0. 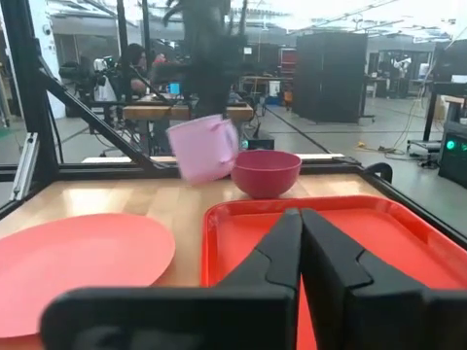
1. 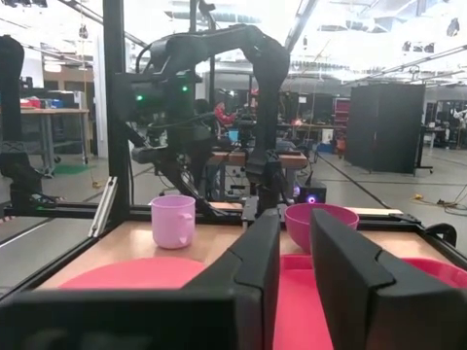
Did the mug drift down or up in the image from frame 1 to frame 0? Up
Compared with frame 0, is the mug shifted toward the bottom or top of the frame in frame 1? Bottom
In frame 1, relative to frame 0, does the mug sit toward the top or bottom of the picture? Bottom
